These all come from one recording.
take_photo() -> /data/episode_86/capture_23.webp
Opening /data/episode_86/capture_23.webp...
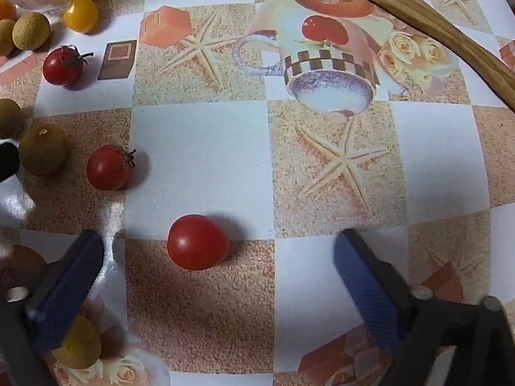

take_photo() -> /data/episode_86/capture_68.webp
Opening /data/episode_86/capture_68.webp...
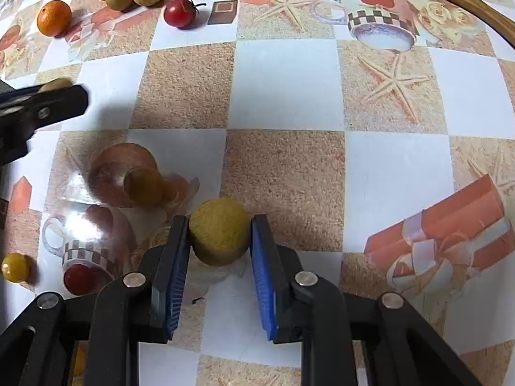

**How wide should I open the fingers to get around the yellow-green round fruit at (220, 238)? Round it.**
around 1 in

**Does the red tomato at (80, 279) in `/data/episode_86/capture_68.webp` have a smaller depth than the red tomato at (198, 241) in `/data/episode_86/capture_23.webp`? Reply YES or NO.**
NO

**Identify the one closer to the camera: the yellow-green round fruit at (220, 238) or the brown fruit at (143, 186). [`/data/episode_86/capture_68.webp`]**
the yellow-green round fruit

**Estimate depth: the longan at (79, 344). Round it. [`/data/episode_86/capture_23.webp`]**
around 4 in

